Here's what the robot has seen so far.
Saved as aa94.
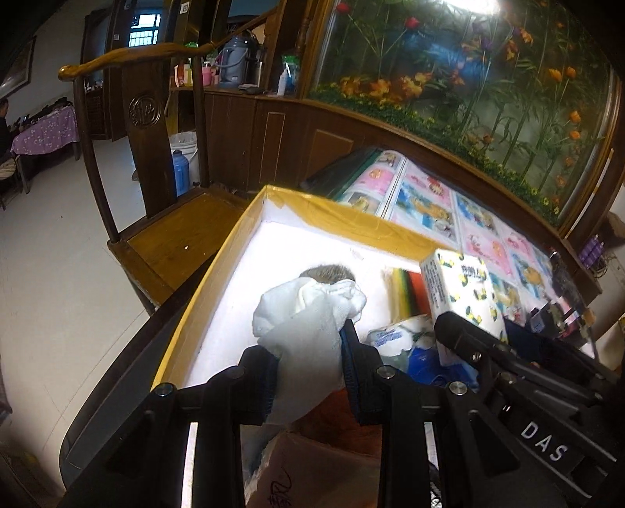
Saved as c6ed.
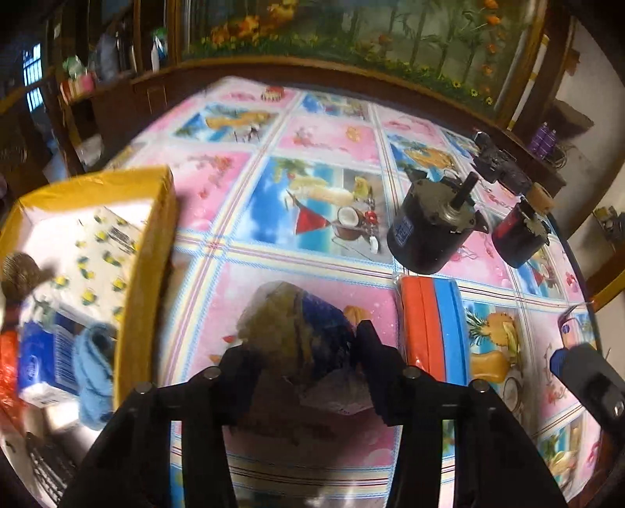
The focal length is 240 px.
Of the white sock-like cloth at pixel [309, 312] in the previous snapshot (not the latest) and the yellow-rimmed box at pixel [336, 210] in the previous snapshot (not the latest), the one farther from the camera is the yellow-rimmed box.
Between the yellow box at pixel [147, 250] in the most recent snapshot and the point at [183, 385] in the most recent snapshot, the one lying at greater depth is the yellow box at pixel [147, 250] in the most recent snapshot.
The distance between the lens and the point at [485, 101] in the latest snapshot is eighty-two centimetres.
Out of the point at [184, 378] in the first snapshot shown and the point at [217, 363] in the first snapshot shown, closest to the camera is the point at [184, 378] in the first snapshot shown.
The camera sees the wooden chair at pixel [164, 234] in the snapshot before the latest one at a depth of fifty-nine centimetres.
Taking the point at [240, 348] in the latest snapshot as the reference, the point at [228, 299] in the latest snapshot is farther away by six centimetres.
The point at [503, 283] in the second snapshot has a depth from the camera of nineteen centimetres.
